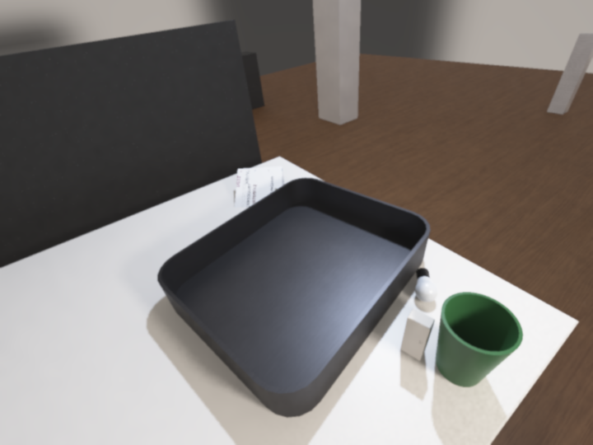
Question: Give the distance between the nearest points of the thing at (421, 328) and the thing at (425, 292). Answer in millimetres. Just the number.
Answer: 58

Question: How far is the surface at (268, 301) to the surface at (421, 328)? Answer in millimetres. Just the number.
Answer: 200

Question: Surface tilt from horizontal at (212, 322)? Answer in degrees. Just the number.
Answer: 0

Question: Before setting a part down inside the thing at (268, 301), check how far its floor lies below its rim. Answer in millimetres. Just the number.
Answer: 53

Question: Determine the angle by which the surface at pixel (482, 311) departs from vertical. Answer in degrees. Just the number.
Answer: 7

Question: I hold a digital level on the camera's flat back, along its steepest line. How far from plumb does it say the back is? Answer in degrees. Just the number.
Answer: 38

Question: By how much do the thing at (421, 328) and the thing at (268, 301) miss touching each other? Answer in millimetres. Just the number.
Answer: 36

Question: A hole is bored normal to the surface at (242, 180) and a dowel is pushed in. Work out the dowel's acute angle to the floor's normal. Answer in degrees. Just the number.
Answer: 30

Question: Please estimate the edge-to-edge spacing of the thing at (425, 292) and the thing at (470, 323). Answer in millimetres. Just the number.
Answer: 52

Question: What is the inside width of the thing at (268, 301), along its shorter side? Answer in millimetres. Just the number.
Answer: 260

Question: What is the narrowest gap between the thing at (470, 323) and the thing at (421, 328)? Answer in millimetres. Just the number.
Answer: 4

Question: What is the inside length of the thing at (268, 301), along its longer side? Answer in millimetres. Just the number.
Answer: 316

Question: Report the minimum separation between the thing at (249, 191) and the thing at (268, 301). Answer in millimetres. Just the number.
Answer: 21

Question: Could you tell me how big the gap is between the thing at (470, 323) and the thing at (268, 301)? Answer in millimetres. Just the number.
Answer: 63

